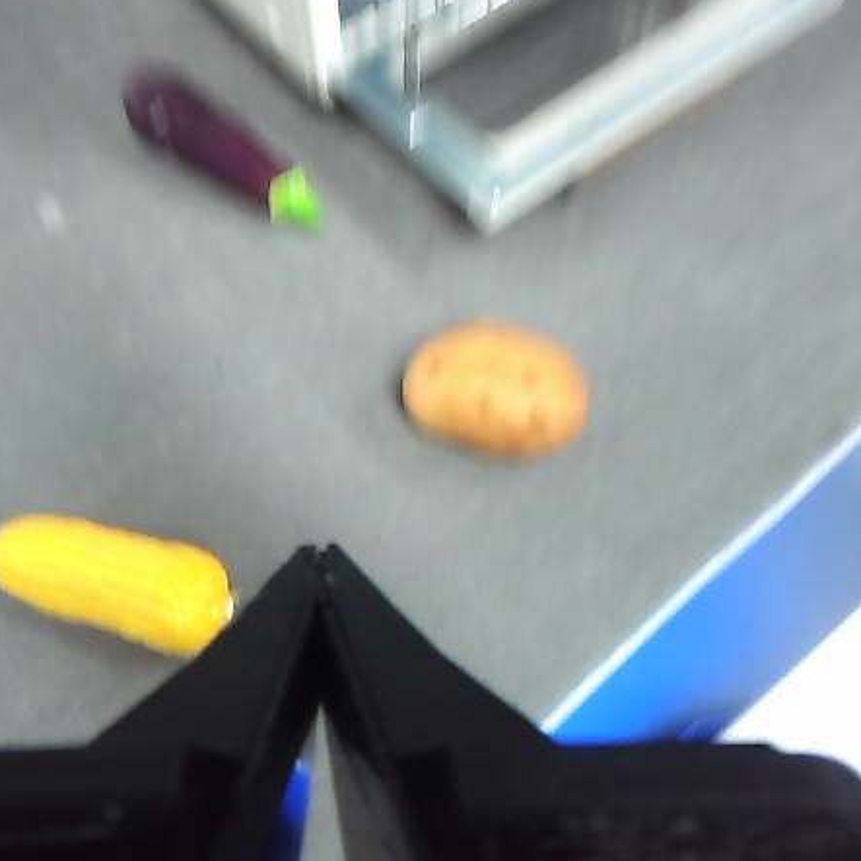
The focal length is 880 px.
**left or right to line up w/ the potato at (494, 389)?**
right

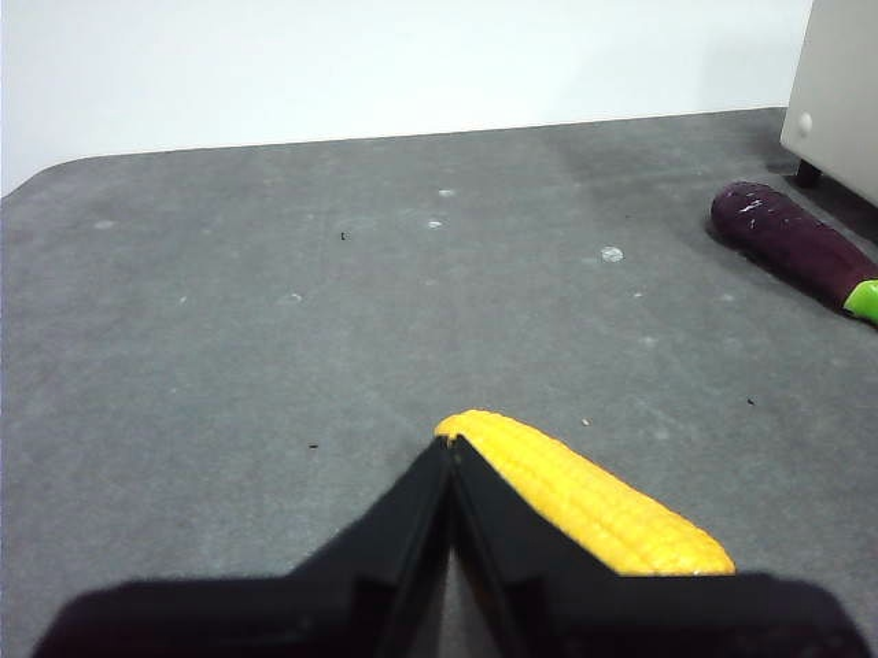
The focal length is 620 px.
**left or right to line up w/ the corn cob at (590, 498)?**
right

